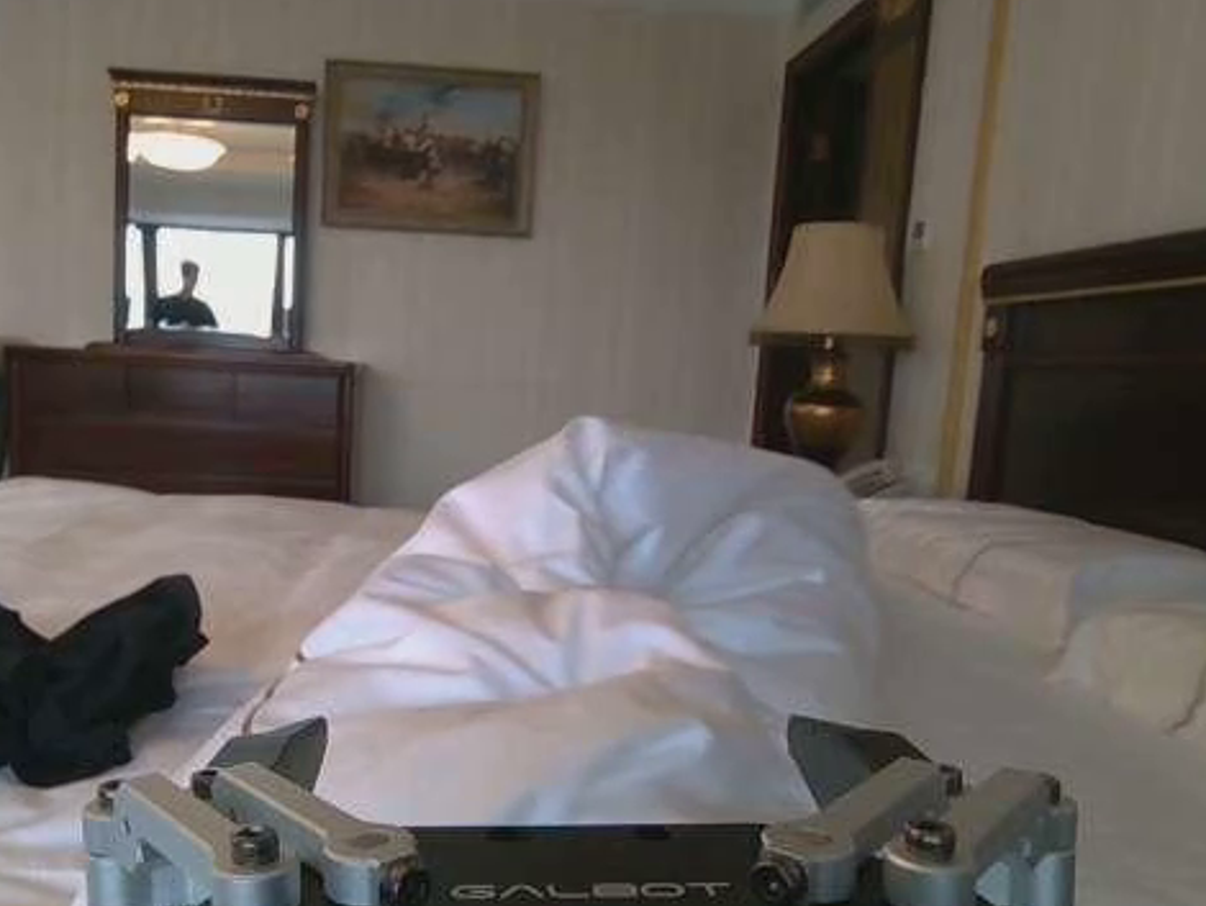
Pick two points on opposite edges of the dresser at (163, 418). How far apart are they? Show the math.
Actual span ≈ 113.9 cm
Endpoints: (10, 410), (351, 429)
Span in the image = √((351 - 10)² + (429 - 410)²) = 342 px
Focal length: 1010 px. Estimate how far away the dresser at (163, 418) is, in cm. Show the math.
Depth = focal length × actual span / span in the image = 1010 × 113.9 / 342 = 336.4 cm
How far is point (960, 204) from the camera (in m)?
2.512
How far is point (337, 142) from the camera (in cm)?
378.8
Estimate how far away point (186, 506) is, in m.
1.763
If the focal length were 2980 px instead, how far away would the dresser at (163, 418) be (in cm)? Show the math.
Depth = focal length × actual span / span in the image = 2980 × 113.9 / 342 = 992.5 cm
